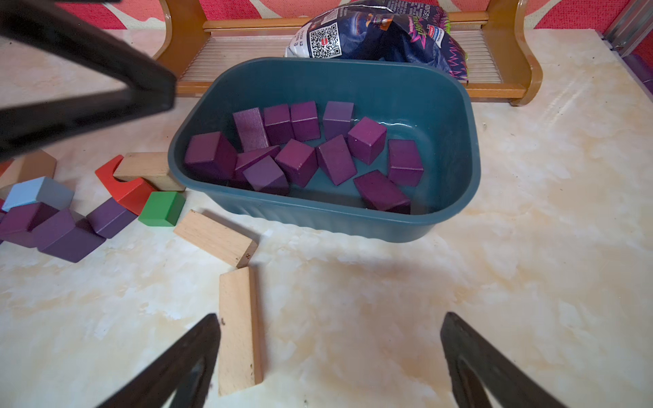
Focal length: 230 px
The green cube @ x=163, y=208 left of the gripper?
yes

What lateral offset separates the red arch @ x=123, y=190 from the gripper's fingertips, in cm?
Just about 20.1 cm left.

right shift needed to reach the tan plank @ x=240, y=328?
no

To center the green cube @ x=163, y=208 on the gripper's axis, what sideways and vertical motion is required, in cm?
It's 16.4 cm left and 2.2 cm down.

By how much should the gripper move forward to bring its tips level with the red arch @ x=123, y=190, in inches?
Roughly 5.4 in.

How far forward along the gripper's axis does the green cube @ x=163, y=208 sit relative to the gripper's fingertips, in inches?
5.2 in from the fingertips.

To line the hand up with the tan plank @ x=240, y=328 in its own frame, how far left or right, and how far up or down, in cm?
Move the gripper 6.5 cm left and 6.7 cm down.

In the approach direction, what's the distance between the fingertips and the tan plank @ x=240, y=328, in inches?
The tan plank @ x=240, y=328: 1.8 in.

